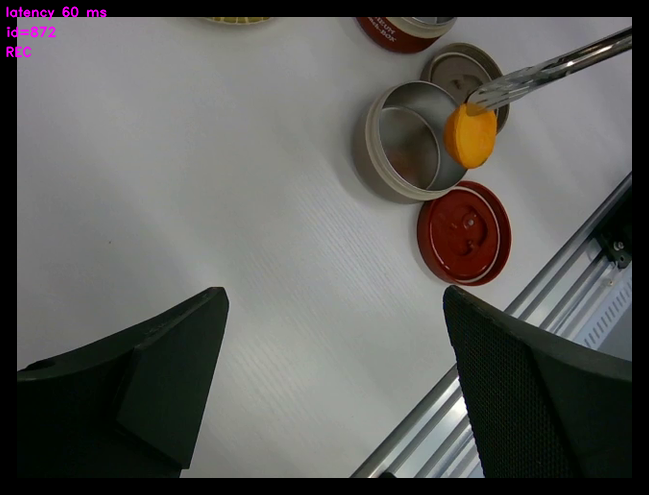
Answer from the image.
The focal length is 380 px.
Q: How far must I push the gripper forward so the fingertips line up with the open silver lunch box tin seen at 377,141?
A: 212 mm
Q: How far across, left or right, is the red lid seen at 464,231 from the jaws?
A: 148 mm right
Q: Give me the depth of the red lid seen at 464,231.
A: 421 mm
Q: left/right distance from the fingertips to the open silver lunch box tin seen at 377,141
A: 41 mm right
